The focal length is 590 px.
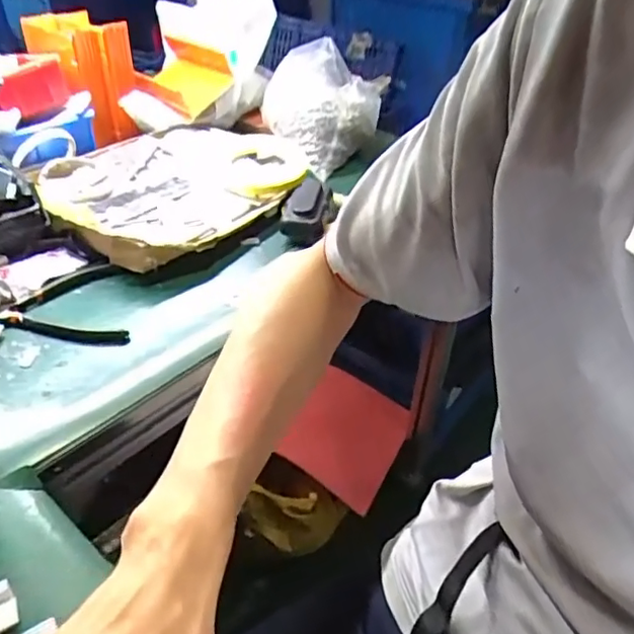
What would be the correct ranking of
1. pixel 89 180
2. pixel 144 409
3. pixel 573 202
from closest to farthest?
1. pixel 573 202
2. pixel 144 409
3. pixel 89 180

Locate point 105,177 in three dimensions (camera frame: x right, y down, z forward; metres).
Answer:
(-0.255, -0.168, 0.710)

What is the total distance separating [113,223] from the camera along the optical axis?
0.64 meters

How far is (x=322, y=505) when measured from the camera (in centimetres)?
112.7

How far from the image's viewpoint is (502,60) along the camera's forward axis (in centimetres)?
28.2

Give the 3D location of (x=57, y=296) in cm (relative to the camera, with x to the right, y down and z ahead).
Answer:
(-25.2, -2.0, 57.2)

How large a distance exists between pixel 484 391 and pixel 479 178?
1.06m

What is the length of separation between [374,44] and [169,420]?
1483 mm

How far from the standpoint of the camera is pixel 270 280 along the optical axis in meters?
0.64

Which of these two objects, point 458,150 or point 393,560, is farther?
point 393,560

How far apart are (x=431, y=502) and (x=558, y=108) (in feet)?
1.19

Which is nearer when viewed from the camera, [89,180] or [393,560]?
[393,560]

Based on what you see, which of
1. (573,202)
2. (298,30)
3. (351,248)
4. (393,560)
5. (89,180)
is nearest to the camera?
(573,202)

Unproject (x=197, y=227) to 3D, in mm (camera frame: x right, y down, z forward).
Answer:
(-131, -99, 651)

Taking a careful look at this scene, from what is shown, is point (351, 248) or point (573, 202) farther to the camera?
point (351, 248)

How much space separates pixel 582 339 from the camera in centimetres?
30.0

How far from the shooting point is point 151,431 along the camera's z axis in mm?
511

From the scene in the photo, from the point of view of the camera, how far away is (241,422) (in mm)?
306

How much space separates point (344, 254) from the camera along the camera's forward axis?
0.38 metres

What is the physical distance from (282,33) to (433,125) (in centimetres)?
124.0

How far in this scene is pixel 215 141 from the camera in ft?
2.67

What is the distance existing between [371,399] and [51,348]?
950 mm

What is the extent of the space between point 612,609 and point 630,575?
0.03 m
